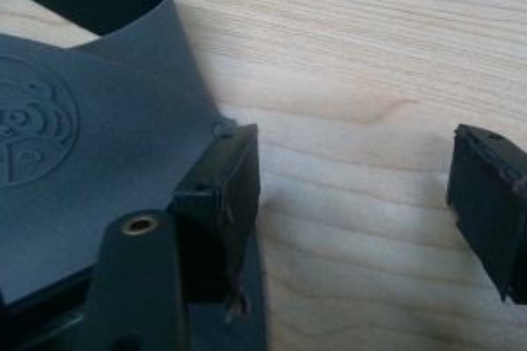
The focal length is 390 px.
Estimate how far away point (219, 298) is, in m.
0.072
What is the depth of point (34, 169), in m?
0.078
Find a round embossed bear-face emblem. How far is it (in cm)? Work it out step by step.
Pixel: (7, 105)
Edges: (8, 59), (8, 185)
Apparent size = 185 - 59 = 126 px
Actual size ≈ 2.5 cm
Distance from the camera = focal length * actual size / apparent size = 390 * 2.5 / 126 = 7.7 cm
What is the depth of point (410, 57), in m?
0.140
